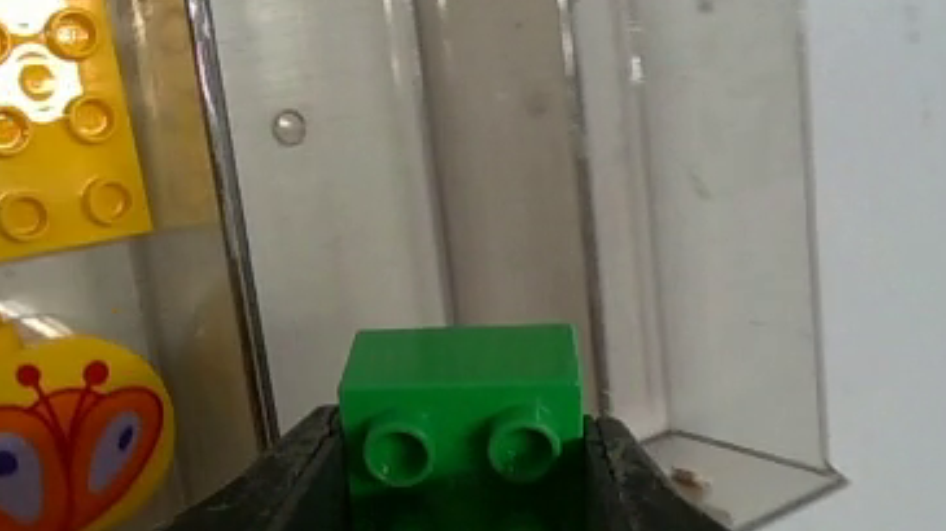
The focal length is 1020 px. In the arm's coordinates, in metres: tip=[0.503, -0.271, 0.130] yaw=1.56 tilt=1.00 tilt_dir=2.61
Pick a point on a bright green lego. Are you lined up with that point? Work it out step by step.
Bright green lego: at (460, 415)
Spot straight below the gripper: (470, 436)
Gap right in the image ≈ -0.010 m
Gap up in the image ≈ 0.006 m
Image right, in the arm's axes = (cos(yaw), sin(yaw)) = (cos(1.56), sin(1.56)) = (0.011, 1.000)
Image up, in the arm's axes = (-sin(yaw), cos(yaw)) = (-1.000, 0.011)
Move = gap right * image right + gap up * image up = -0.010 * (0.011, 1.000) + 0.006 * (-1.000, 0.011) = (-0.006, -0.010) m
Target = tip + move = (0.503, -0.271) + (-0.006, -0.010) = (0.497, -0.281) m
Distance to move = sqrt((-0.006)^2 + (-0.010)^2) = 0.012 m
Lined up (within 0.02 m)? 0.012 < 0.02, so yes
